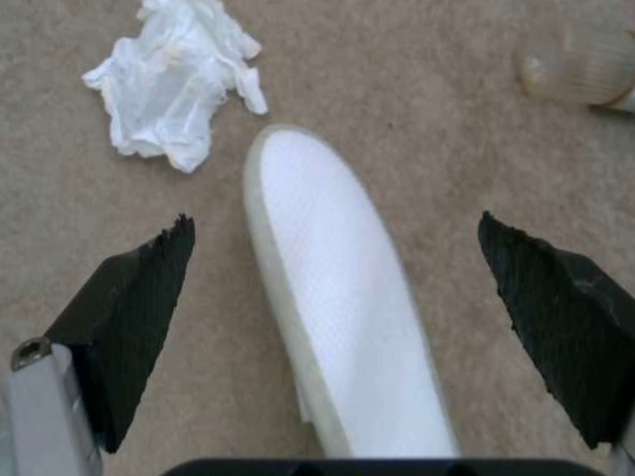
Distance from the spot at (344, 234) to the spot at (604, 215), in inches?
Estimated: 10.3 inches.

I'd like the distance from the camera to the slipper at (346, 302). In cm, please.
Maybe 19.4 centimeters.

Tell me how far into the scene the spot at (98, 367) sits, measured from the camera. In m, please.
0.071 meters, roughly.

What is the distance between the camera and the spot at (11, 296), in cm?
Maybe 19.7 centimeters.

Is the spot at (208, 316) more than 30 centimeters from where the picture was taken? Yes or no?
No.

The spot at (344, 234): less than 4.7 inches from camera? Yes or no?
No.

